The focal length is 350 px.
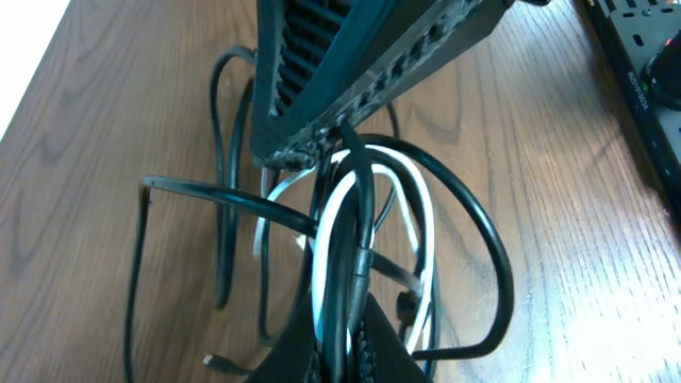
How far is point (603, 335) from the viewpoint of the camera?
0.260m

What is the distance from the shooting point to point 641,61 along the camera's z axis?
32.7 cm

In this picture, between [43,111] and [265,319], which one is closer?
[265,319]

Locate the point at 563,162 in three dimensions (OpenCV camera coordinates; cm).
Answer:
(20.9, -2.8, 32.4)

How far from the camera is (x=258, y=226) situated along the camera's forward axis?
32.4 centimetres

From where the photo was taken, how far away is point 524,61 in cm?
38.0

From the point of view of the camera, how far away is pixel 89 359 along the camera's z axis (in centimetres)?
30.9

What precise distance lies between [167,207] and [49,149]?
20.4cm

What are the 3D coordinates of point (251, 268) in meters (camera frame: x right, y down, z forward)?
(-0.085, 0.072, 0.323)

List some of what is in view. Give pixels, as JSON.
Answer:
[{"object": "white cord", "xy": [427, 230]}]

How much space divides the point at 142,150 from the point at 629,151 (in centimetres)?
51.1

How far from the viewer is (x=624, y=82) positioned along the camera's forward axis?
34.1 cm

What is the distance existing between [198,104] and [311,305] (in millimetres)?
401

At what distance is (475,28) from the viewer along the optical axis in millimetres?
91

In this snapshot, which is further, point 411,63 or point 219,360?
point 219,360

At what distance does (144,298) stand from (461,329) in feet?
0.946

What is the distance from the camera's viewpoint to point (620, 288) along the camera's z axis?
27.2 cm

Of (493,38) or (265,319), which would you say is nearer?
(265,319)
